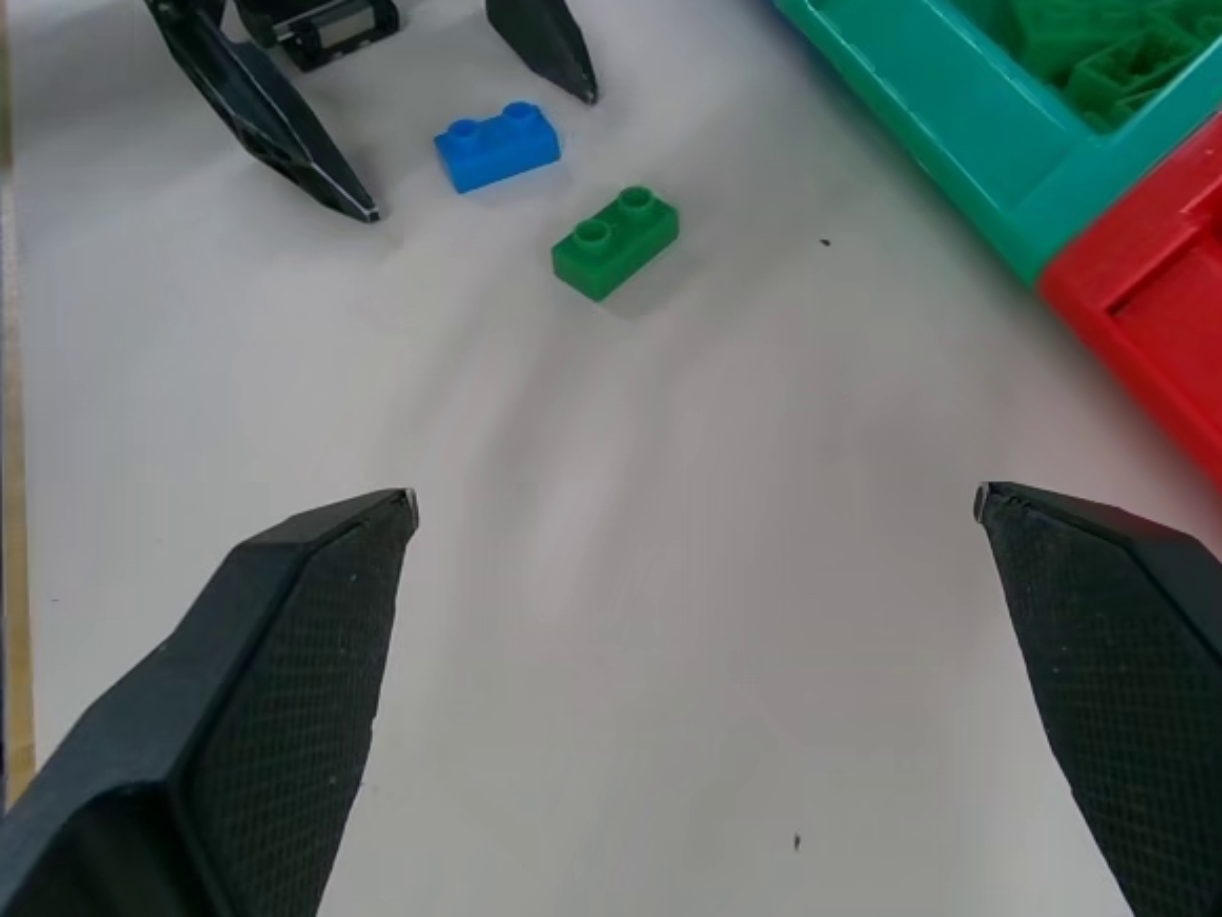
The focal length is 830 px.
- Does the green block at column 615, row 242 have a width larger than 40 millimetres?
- No.
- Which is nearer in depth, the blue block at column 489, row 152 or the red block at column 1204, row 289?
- Looks like the red block.
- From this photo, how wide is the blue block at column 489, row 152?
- The blue block at column 489, row 152: about 16 millimetres.
